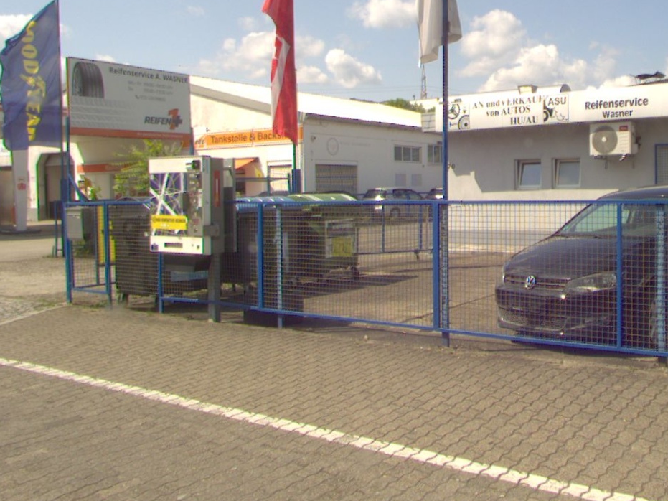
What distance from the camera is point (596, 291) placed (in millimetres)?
5444

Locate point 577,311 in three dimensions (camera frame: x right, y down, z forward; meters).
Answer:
(1.94, 0.47, 5.41)

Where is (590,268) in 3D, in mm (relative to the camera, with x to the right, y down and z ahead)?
(2052, 147, 5400)

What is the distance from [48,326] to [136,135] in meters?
3.40

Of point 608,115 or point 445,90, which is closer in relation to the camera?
point 445,90

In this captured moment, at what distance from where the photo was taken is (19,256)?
19.1 meters

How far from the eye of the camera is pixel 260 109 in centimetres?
3230

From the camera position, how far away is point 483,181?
1649 cm

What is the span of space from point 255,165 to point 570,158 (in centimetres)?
1977

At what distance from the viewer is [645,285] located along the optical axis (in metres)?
5.10

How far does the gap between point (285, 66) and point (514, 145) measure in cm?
577

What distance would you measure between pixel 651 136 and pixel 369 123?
2035cm

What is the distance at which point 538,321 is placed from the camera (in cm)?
621

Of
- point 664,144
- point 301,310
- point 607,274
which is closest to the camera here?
point 607,274

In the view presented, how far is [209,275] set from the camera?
860 centimetres

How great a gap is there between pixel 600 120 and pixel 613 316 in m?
8.99

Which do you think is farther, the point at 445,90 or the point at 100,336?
the point at 100,336

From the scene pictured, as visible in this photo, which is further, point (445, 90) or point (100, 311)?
point (100, 311)

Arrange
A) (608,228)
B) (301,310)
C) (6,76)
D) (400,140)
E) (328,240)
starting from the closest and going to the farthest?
(608,228), (301,310), (328,240), (6,76), (400,140)

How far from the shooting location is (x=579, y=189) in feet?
48.7

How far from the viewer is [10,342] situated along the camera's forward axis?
25.9 feet

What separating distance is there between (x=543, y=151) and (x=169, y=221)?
32.0 feet

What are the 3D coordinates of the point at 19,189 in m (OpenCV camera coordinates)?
(-12.17, -2.42, 30.76)
